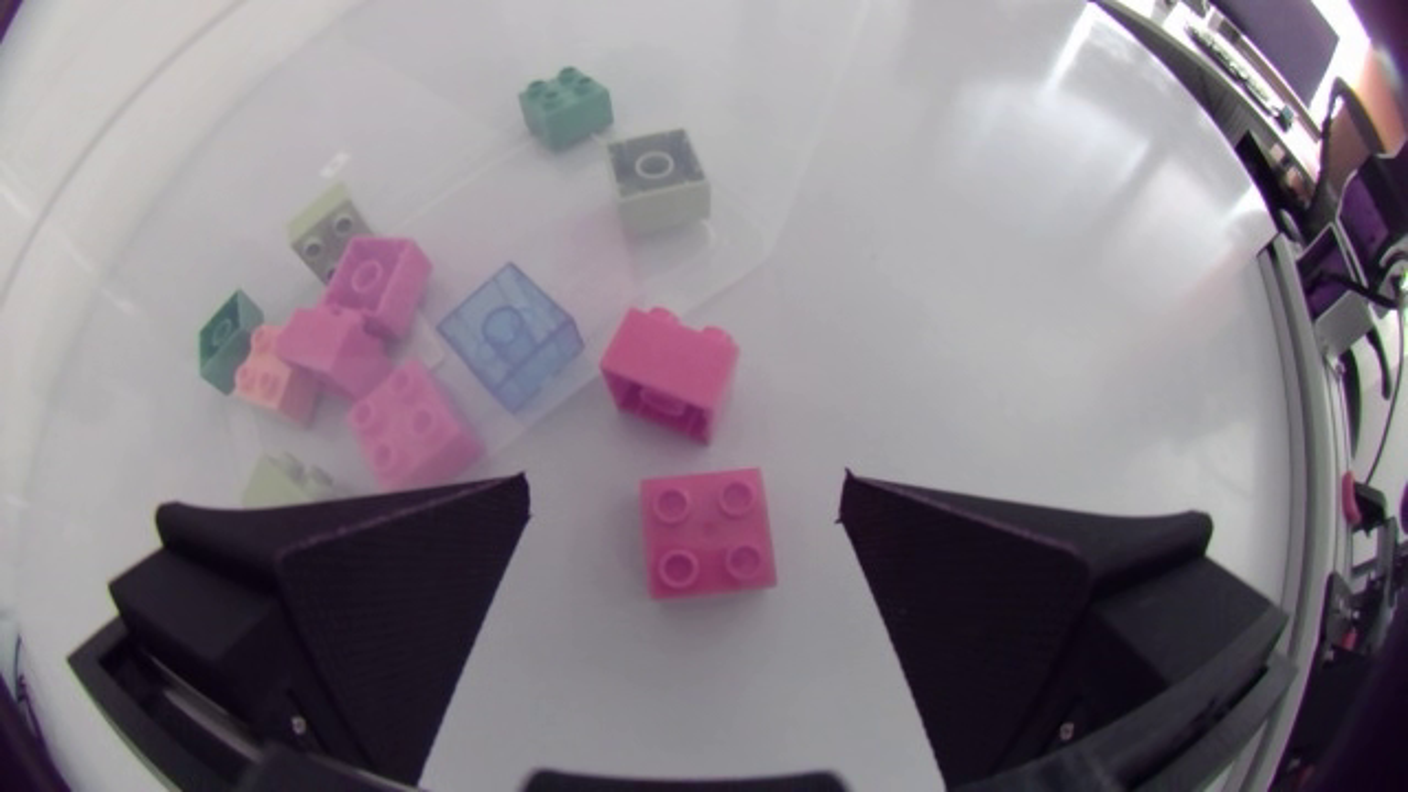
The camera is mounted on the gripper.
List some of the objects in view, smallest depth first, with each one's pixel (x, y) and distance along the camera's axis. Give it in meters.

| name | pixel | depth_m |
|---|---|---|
| pink toy brick | [705, 533] | 0.118 |
| pink toy brick | [674, 375] | 0.123 |
| pink toy brick | [410, 434] | 0.125 |
| pink toy brick | [333, 344] | 0.128 |
| pink toy brick | [262, 379] | 0.132 |
| translucent blue toy brick | [509, 333] | 0.140 |
| pink toy brick | [383, 280] | 0.150 |
| pale green toy brick | [322, 232] | 0.157 |
| pale green toy brick | [661, 183] | 0.167 |
| pale green toy brick | [564, 111] | 0.194 |

